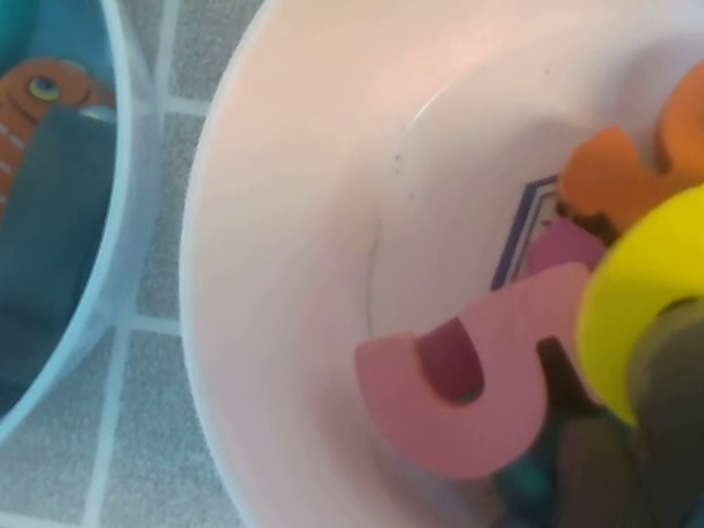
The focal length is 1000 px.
The point at [57, 396] is how far from the camera, in mm? Digits only.
181
The pale pink bowl @ [311, 140] is how far from the camera, in mm? Digits only.
151
The point at [550, 203] is how far from the camera, in mm? Digits only.
165
The point at [263, 276] is how far from the camera, in mm? Digits only.
147
The point at [532, 281] is how far from the camera, in mm? Digits only.
145
The point at [671, 327] is how far from the camera, in mm? Digits only.
117
Give me the depth of the point at [239, 161]. Give it in mm. Digits only.
136
